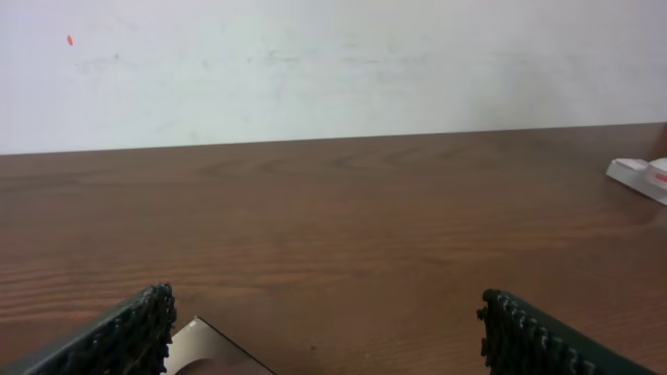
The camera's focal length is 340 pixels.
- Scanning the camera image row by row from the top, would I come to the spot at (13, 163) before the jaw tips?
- Yes.
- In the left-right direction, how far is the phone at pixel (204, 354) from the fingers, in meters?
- 0.096 meters to the left.
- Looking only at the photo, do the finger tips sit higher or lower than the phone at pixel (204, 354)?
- The finger tips are higher in the photo.
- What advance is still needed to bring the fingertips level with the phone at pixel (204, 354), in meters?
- 0.097 meters ahead.
